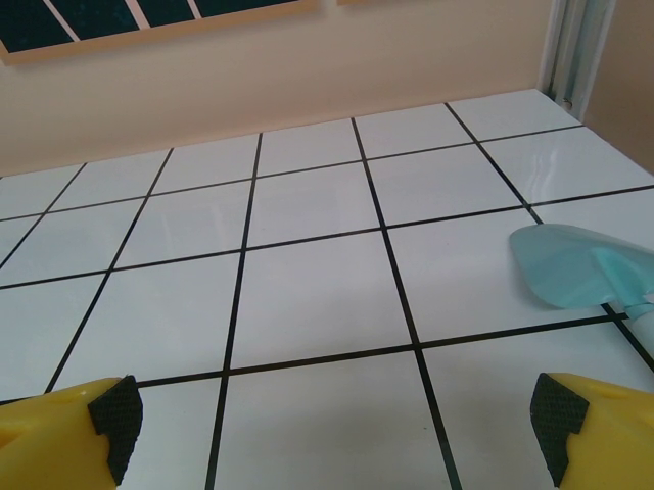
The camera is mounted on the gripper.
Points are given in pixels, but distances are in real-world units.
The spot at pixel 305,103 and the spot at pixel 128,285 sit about 0.281 meters from each other.
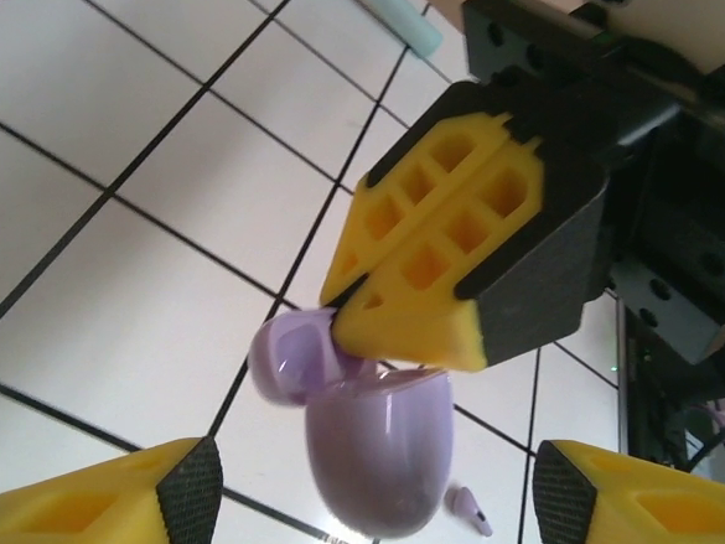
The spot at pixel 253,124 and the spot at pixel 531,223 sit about 0.249 meters from each other.
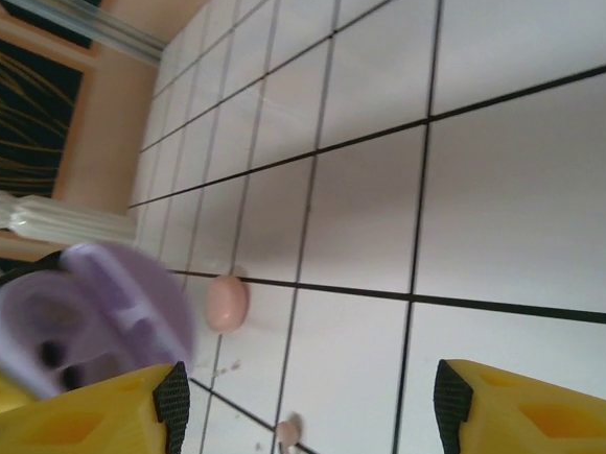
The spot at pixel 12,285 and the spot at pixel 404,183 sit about 0.193 meters from each other.
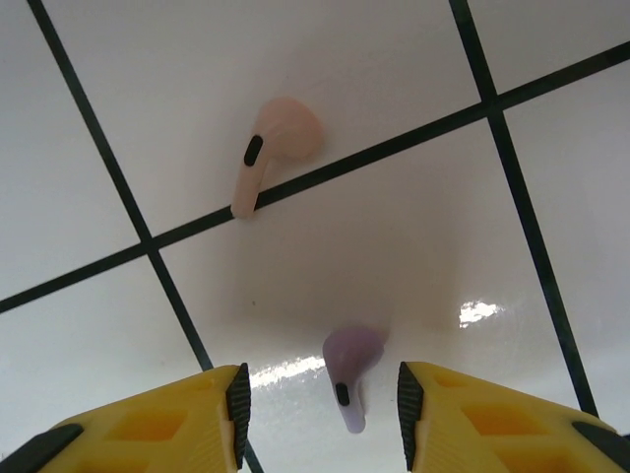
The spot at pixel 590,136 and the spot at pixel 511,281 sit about 0.040 meters from each other.
